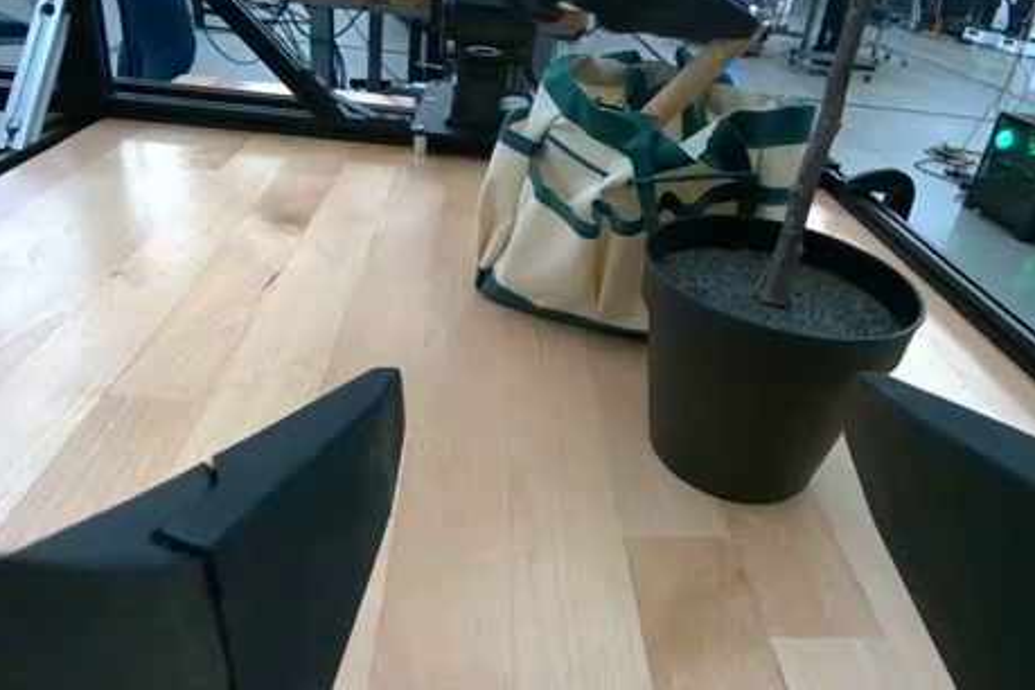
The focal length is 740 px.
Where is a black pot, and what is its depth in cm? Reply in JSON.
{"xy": [752, 384], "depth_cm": 28.6}
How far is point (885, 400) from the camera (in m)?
0.10
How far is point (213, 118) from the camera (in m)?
0.67
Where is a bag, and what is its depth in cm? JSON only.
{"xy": [596, 174], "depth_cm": 37.7}
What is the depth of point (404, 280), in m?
0.46
